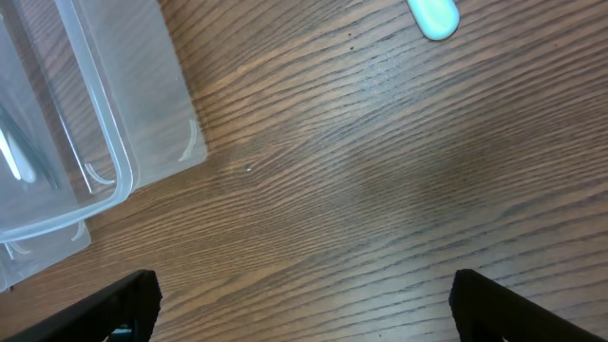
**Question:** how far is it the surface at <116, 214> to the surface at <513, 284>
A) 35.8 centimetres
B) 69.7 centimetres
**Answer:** A

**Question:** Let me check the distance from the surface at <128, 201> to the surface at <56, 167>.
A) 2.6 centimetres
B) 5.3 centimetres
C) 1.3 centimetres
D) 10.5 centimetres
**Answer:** D

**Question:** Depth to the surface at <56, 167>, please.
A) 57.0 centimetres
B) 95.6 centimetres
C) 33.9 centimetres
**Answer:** C

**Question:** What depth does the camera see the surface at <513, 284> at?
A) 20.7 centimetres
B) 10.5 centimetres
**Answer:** A

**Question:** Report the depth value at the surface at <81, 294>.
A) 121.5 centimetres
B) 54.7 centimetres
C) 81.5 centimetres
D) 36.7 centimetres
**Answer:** D

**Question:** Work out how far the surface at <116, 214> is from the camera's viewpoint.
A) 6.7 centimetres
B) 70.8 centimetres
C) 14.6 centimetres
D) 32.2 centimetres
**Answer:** D

